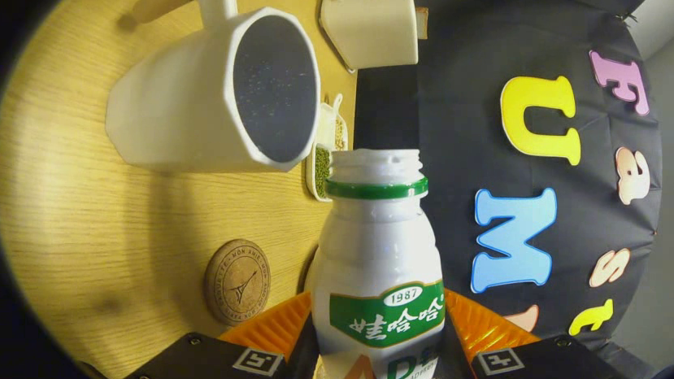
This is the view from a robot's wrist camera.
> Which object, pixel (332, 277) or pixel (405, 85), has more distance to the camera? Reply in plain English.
Between pixel (332, 277) and pixel (405, 85), the more distant from the lens is pixel (405, 85).
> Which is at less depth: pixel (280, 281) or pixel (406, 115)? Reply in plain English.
Of pixel (406, 115) and pixel (280, 281), the one nearer the lens is pixel (280, 281).
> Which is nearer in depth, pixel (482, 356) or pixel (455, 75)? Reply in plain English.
When pixel (482, 356) and pixel (455, 75) are compared by distance to the camera, the closer is pixel (482, 356).
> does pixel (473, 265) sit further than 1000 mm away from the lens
no
